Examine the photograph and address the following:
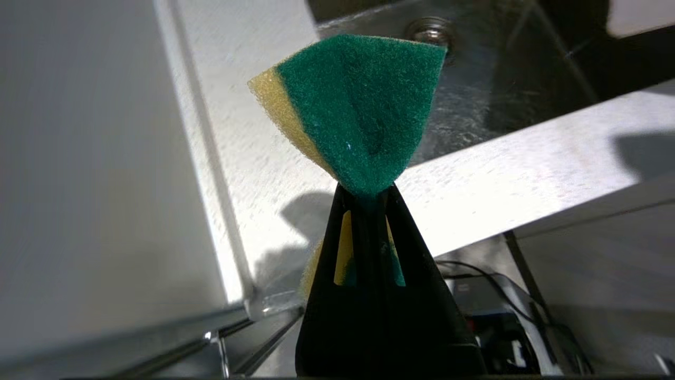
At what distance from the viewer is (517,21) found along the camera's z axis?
719 mm

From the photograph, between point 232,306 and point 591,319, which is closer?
point 232,306

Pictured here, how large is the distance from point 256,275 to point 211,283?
54 mm

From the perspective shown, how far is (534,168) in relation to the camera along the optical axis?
0.387 meters

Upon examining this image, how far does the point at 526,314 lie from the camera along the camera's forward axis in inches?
43.21

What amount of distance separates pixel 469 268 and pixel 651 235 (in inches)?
22.44

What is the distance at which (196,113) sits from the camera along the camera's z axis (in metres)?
0.342

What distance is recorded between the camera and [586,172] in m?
0.388

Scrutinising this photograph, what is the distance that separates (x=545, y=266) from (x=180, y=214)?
3.498ft

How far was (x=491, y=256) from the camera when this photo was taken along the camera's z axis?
120.2 cm

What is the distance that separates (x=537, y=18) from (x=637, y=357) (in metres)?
0.816

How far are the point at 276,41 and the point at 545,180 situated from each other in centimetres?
35.3

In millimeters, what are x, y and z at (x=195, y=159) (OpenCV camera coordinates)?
(-139, -34, 330)

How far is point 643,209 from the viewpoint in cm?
65.4

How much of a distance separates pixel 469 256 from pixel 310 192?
984 mm

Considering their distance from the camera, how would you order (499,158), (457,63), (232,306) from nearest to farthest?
1. (232,306)
2. (499,158)
3. (457,63)

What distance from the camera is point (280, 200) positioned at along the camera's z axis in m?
0.366

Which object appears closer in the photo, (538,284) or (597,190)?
(597,190)

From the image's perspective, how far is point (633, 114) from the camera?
418 mm

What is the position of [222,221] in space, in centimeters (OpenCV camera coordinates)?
(-10.9, 2.6, 32.1)

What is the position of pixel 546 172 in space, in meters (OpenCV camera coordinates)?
(0.233, -0.024, 0.386)

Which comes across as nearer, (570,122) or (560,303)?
(570,122)

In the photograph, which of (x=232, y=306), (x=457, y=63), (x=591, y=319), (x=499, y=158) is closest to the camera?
(x=232, y=306)
